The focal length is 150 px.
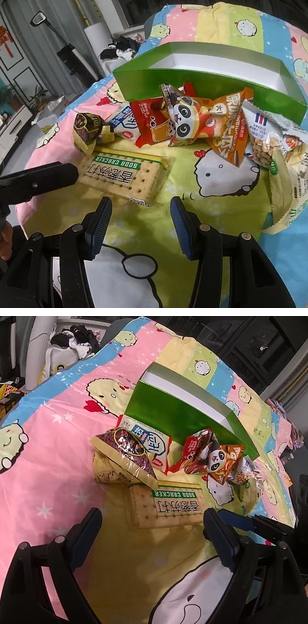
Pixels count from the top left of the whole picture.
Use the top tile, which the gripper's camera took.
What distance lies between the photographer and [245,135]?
127 mm

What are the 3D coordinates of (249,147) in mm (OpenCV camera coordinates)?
(99, -8, 128)

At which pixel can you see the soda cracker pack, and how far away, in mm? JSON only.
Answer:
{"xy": [123, 176], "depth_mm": 142}

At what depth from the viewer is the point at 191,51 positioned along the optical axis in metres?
0.278

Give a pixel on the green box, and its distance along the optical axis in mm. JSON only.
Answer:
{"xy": [201, 87], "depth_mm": 149}

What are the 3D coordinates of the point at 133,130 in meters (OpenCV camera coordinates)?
(-0.027, -0.032, 0.197)

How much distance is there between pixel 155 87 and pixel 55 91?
7.504 ft

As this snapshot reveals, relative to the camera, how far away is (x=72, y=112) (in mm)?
267

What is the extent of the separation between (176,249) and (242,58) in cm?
35.0

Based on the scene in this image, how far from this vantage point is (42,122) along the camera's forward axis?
0.706 metres

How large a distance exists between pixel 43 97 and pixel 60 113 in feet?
5.051

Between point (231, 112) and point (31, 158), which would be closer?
point (231, 112)

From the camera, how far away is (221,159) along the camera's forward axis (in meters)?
0.153

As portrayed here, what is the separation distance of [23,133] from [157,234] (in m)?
2.162

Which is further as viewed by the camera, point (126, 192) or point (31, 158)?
point (31, 158)

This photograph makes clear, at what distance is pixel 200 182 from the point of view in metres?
0.141

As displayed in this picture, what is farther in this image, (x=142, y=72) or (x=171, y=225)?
(x=142, y=72)

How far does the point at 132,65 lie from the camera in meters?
0.233

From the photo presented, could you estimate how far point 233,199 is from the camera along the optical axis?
0.118m
